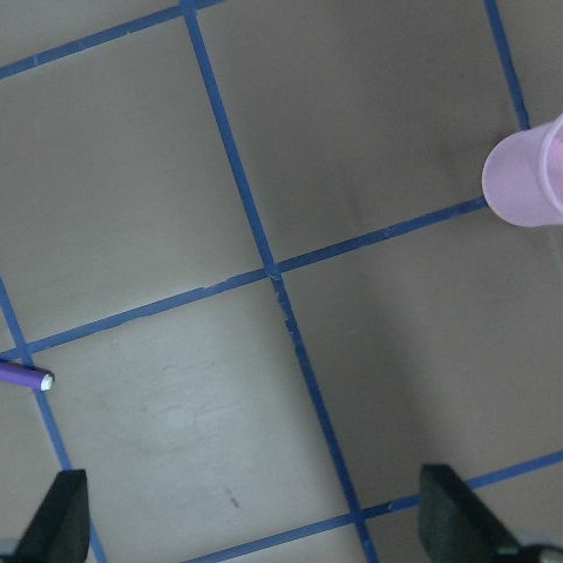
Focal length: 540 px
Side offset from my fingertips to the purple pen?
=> 0.187m to the left.
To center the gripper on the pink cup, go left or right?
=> Right for the pink cup.
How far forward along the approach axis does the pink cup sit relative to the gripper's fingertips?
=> The pink cup: 0.246m.
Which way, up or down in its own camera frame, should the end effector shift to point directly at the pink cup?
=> Up, toward the pink cup.
